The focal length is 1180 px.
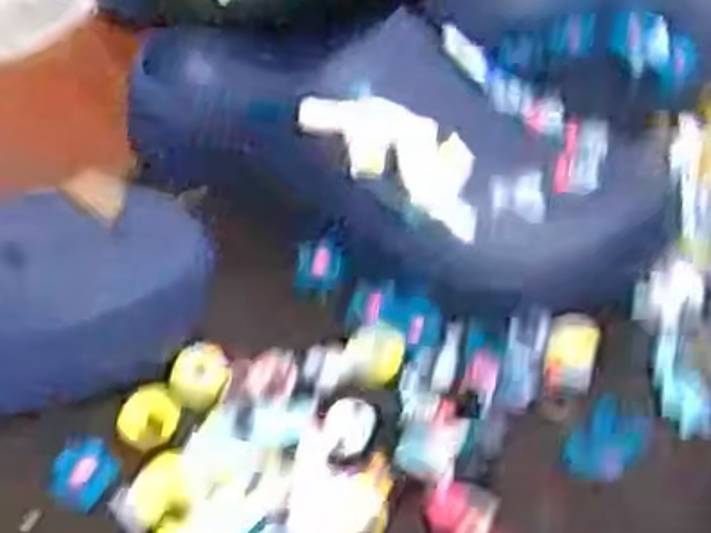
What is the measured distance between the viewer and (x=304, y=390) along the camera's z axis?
545 millimetres

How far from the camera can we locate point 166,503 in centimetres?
46.9

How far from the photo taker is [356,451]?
1.687ft

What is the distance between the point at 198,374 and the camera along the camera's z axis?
54.2cm

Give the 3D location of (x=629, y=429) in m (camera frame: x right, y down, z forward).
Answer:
(0.121, 0.073, 0.554)

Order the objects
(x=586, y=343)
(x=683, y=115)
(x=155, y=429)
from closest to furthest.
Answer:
(x=155, y=429), (x=586, y=343), (x=683, y=115)

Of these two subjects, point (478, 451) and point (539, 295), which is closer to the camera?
point (478, 451)

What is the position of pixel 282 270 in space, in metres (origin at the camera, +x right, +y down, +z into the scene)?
(-0.037, 0.002, 0.597)

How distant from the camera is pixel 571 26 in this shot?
2.209ft

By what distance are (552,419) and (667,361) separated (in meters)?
0.071

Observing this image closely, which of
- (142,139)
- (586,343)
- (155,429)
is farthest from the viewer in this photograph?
(142,139)

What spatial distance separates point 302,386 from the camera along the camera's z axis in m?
0.547

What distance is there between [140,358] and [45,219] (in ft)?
0.249

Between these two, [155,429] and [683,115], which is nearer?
[155,429]

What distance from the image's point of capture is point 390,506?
495 millimetres

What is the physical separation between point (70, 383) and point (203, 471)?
3.05 inches

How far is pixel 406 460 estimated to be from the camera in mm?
512

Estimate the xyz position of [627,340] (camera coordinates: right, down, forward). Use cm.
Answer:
(12.9, 3.5, 59.2)

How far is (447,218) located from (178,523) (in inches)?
8.29

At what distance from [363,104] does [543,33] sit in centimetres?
14.2

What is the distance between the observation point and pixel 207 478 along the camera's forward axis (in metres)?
0.475

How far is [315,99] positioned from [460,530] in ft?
0.742
